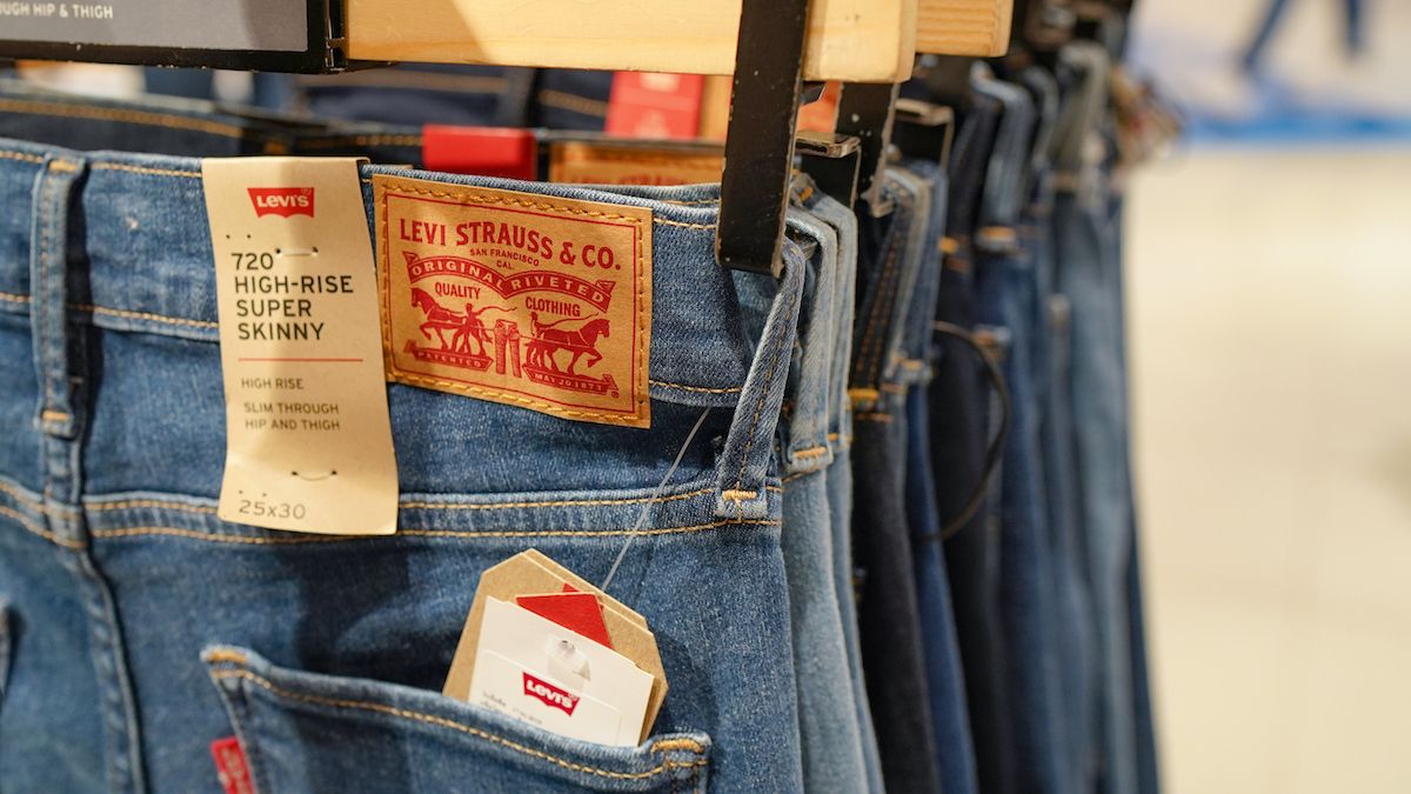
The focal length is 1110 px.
Prompt: Camera-to-white card range? [millimetres]
Response: 308mm

Prompt: Camera-to-spot at pixel x=953, y=415 range? [millimetres]
Response: 451mm

Prompt: Camera-to-white string range? [millimetres]
Response: 289mm

Prompt: Camera-to-belt loop at x=55, y=321 range? [millimetres]
Response: 328mm

Prompt: Camera-to-levi's leather patch range? [millimetres]
Response: 288mm

Prompt: Camera-to-spot at pixel x=802, y=54 range? [millimetres]
Response: 250mm

